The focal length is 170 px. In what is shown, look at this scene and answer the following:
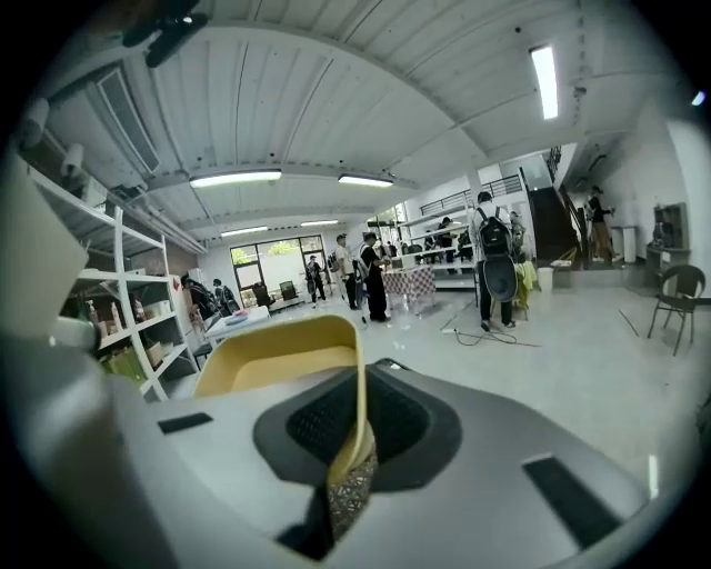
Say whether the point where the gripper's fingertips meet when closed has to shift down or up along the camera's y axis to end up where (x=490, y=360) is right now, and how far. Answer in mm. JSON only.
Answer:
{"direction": "down", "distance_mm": 665}

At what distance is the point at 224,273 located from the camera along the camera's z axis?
14.488ft

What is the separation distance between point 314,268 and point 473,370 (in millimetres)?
4556

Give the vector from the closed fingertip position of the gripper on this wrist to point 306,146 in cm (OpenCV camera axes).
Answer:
(-79.2, -206.6, 189.0)

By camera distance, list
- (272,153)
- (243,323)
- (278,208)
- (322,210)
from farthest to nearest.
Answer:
(322,210), (278,208), (272,153), (243,323)

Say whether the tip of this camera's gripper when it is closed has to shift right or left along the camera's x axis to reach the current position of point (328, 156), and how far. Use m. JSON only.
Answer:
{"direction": "left", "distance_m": 0.527}

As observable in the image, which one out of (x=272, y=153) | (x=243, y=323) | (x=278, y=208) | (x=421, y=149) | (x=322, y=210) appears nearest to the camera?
(x=243, y=323)

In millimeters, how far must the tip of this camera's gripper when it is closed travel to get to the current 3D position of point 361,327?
2802

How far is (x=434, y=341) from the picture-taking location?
1849 mm

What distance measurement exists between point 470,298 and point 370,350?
7.332 feet

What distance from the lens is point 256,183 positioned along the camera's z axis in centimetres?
254.4

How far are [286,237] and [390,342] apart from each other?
479.6 cm

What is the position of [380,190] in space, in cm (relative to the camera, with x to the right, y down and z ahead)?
(54.6, -252.6, 422.0)

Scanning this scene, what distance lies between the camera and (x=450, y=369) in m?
1.33

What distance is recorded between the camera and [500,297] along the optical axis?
4.753ft

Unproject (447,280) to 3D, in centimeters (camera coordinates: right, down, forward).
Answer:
(219.7, -6.3, 397.5)

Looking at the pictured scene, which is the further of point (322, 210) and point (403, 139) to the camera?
point (322, 210)

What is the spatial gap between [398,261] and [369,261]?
74.0 cm

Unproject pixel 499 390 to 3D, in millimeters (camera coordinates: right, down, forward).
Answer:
(1042, 808, 911)

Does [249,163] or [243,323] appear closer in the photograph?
[243,323]

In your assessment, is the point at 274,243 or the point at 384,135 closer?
the point at 384,135

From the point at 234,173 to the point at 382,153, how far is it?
241.2 cm

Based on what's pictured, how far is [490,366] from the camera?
1180 mm

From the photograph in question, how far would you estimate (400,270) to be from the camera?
9.681 feet

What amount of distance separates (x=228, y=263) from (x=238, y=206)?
228.1cm

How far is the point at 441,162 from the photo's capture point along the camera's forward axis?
3.04 m

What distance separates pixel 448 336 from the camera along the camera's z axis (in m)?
1.89
